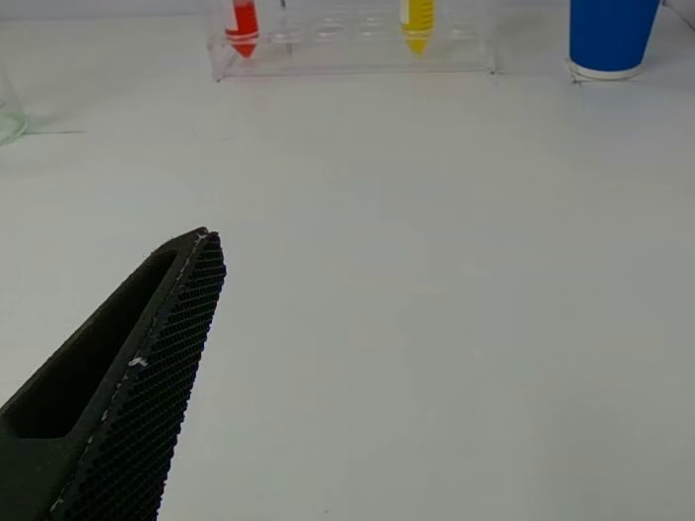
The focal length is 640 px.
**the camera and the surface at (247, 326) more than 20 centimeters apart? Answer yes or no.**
yes

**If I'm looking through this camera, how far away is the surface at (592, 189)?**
around 38 centimeters

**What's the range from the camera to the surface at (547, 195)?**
around 38 centimeters

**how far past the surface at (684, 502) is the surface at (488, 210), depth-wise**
around 15 centimeters

